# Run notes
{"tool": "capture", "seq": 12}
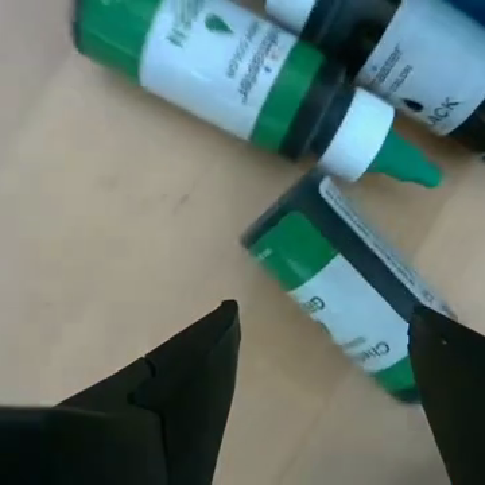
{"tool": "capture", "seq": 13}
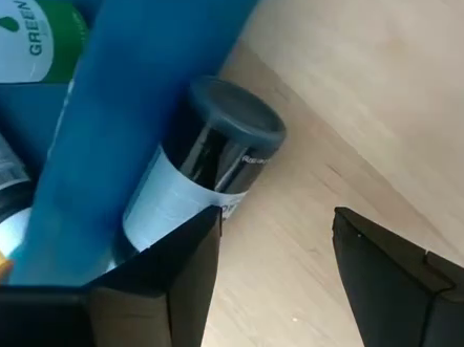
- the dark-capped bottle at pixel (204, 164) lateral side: Left.
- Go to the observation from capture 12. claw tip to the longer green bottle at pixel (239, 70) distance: 75 millimeters.
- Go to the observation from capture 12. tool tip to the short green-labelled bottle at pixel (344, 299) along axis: 22 millimeters.
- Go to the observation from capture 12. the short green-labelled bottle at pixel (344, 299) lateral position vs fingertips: Right 9 millimeters.
